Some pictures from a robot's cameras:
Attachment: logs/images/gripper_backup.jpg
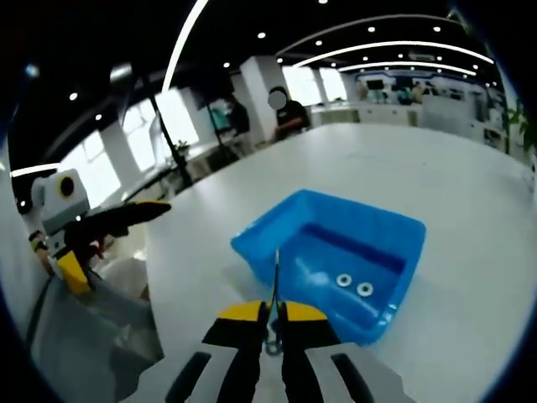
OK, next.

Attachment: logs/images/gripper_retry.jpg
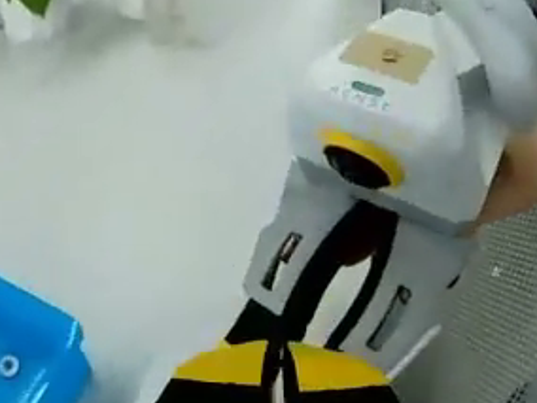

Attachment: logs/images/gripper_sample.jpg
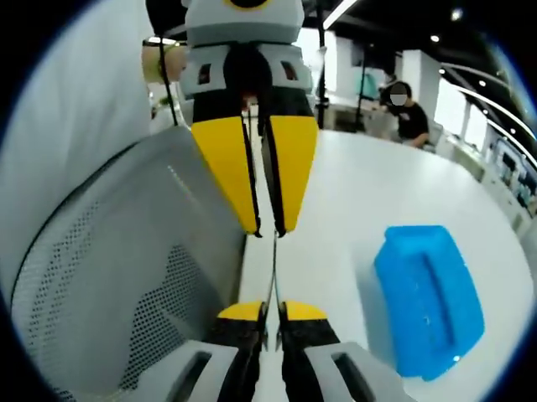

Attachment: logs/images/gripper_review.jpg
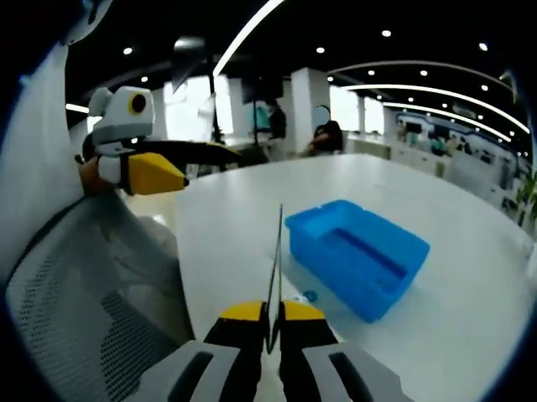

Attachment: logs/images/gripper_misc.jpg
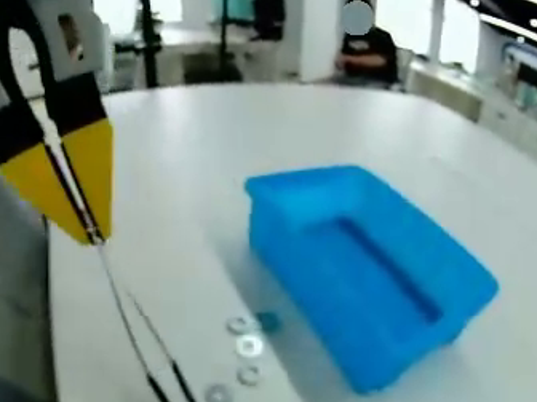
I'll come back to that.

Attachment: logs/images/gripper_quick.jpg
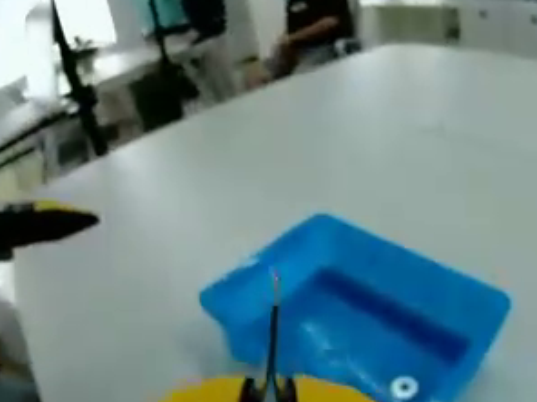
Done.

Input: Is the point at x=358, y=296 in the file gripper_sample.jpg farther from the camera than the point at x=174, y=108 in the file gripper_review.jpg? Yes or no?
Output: No
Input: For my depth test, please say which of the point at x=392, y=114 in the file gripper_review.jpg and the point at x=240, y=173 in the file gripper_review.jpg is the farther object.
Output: The point at x=392, y=114 in the file gripper_review.jpg
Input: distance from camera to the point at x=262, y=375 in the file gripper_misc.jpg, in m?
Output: ~0.173 m
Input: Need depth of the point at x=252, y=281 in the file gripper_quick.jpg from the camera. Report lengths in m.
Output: ~0.276 m
